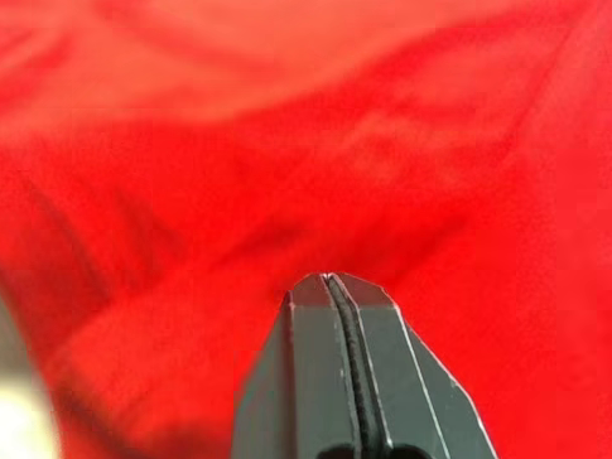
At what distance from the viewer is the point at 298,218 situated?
124 millimetres

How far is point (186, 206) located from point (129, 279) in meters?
0.024

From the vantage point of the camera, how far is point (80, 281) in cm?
10.5

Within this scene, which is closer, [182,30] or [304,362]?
[304,362]

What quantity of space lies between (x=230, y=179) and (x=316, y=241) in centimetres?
2.8

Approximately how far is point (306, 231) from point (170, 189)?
0.035m

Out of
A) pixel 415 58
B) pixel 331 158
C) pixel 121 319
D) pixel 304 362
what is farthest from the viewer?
pixel 415 58

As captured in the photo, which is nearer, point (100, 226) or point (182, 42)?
point (100, 226)

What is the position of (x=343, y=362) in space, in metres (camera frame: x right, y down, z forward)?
(0.005, 0.018, 0.066)

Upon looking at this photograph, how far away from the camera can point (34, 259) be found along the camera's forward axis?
105mm

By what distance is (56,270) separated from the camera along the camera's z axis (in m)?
0.105

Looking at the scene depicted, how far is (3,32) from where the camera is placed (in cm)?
18.3

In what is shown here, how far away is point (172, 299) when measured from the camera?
4.15 inches

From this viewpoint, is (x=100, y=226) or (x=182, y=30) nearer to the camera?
(x=100, y=226)

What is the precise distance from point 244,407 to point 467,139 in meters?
0.125

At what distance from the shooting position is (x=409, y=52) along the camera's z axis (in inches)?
7.67

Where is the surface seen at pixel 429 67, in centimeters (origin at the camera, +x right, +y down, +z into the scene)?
(4.6, -6.0, 19.0)

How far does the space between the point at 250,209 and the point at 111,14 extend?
0.137m

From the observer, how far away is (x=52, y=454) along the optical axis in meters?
0.095

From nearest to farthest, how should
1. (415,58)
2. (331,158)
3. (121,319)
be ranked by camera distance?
(121,319)
(331,158)
(415,58)

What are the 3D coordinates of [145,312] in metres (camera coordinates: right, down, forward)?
(-0.034, 0.018, 0.103)

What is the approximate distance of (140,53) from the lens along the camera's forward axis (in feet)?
0.608
